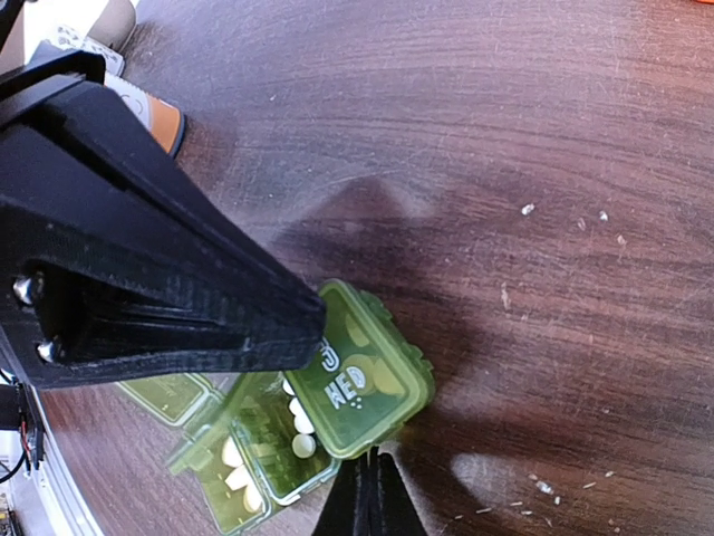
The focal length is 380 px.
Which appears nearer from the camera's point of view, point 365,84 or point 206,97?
point 365,84

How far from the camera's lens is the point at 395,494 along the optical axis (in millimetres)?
70

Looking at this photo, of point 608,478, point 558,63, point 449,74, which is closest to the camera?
point 608,478

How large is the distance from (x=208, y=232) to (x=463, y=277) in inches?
2.68

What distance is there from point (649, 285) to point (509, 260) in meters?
0.039

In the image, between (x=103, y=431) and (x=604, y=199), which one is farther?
(x=103, y=431)

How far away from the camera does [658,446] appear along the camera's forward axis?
0.217 feet

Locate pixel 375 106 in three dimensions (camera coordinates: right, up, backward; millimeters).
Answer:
(5, 59, -133)

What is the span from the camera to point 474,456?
90 millimetres

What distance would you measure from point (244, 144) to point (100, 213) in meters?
0.128

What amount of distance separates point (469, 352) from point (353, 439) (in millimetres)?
39

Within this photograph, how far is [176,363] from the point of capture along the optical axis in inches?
3.11

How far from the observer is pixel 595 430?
0.076 metres

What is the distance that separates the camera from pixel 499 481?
3.35 inches

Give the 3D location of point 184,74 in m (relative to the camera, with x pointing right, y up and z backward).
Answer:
(-0.133, 0.142, -0.236)

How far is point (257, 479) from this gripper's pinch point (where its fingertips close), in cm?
3.4

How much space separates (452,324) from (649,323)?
5.4cm

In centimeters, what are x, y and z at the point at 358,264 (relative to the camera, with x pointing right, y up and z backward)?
(-0.1, 0.0, -12.2)

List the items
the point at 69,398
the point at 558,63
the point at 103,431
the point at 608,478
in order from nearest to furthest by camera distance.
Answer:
the point at 608,478
the point at 558,63
the point at 103,431
the point at 69,398

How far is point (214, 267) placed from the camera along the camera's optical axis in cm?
6.6

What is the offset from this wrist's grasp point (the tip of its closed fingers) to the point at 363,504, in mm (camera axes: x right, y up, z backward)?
(-2, 4, 23)

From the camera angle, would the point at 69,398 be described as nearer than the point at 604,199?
No

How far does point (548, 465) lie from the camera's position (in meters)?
0.080

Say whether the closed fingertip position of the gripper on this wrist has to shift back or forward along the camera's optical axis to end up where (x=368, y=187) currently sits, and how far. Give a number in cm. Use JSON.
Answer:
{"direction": "forward", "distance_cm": 3.5}

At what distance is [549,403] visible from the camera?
0.275 ft

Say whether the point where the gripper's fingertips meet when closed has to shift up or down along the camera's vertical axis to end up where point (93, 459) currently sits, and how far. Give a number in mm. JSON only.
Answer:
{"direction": "down", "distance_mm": 91}

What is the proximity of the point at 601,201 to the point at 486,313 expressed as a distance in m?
0.044
